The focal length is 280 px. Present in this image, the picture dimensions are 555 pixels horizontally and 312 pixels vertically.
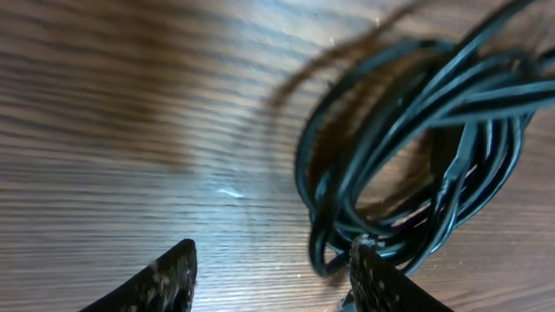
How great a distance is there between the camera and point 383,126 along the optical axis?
115 millimetres

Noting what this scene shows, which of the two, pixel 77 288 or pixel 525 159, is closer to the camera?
pixel 77 288

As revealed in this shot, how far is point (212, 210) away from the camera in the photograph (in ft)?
0.406

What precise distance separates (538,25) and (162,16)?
15.8cm

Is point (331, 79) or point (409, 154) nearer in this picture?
point (331, 79)

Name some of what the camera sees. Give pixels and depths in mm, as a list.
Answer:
- coil (416, 147): 138 mm

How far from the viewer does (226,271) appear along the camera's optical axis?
14.2 cm

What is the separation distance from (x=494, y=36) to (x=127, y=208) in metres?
0.172

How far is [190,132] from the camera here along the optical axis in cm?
10.6

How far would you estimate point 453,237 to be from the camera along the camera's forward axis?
0.178 m

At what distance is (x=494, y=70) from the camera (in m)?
0.112

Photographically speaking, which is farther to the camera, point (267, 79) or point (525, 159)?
point (525, 159)

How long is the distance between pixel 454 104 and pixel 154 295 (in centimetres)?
12.2

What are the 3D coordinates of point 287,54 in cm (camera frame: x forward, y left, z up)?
(10.3, -0.3, 3.7)

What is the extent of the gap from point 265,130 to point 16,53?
0.082 m

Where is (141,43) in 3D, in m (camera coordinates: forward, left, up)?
(0.090, 0.044, 0.036)

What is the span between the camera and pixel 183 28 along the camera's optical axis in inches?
3.59

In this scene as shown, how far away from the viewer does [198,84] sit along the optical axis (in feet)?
0.328
